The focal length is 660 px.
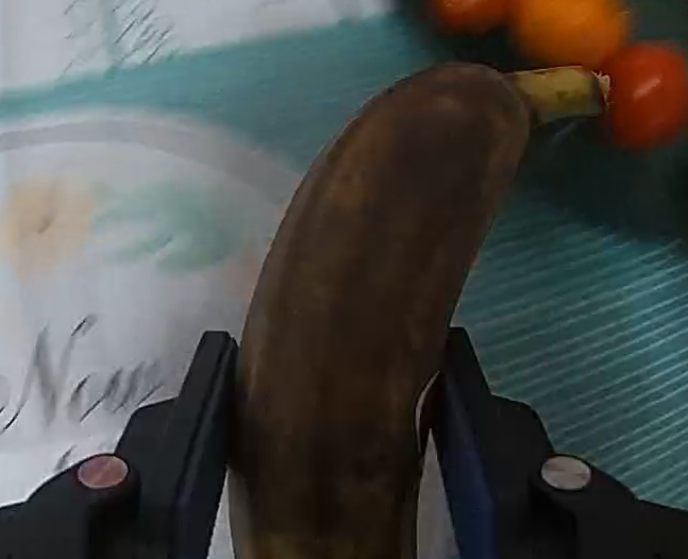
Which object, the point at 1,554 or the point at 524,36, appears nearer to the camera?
the point at 1,554

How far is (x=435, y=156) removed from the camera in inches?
4.23

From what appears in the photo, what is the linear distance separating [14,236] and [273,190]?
0.258 feet

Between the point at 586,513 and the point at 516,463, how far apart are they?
1.4 centimetres

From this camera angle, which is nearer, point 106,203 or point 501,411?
point 501,411

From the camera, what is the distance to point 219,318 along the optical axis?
176 mm

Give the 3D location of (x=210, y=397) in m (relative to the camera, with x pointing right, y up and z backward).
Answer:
(-0.021, -0.019, -0.101)

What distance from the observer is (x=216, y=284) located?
0.178 metres

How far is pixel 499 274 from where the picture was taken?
0.189 metres

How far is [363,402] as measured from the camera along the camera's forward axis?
0.099 m

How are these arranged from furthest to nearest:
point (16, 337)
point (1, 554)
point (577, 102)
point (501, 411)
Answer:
point (16, 337), point (577, 102), point (501, 411), point (1, 554)

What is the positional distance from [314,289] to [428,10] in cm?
12.4

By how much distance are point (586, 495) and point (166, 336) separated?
124 mm

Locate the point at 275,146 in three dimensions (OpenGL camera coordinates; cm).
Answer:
(-2.0, 4.0, -19.2)

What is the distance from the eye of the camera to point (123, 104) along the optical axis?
0.190 meters

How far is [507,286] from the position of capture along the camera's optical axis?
0.188 meters

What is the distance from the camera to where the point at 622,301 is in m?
0.191

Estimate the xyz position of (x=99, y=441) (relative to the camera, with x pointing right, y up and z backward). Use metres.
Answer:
(-0.064, -0.045, -0.162)

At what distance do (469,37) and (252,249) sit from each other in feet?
0.308

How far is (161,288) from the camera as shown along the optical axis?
0.176m

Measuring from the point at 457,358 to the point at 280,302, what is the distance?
3.2 cm

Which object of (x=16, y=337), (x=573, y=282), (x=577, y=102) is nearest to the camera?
(x=577, y=102)

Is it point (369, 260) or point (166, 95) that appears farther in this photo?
point (166, 95)
